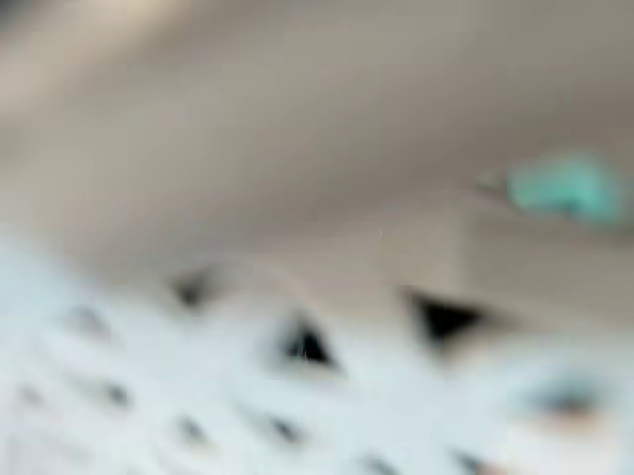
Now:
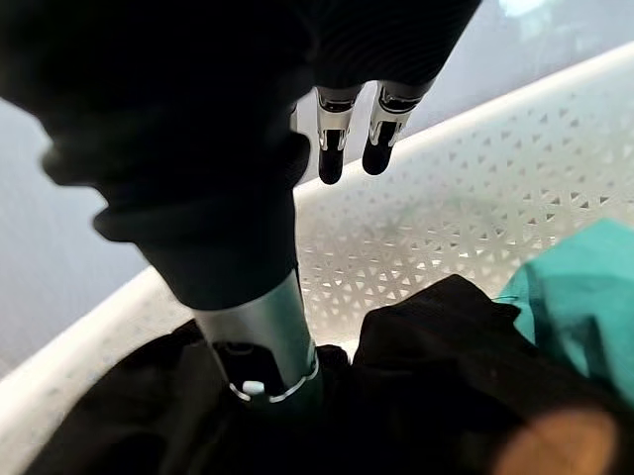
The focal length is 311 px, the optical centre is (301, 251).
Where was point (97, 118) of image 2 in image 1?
moved
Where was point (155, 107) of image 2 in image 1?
moved
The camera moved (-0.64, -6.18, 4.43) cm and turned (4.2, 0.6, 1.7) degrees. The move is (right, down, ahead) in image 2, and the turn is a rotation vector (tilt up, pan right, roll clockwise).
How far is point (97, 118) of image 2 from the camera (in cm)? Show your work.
Match in image 1: it moved, so can't triangulate
Depth by eye ≈ 4.3 cm
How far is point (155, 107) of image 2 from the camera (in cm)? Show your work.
Match in image 1: it moved, so can't triangulate
Depth by eye ≈ 4.3 cm
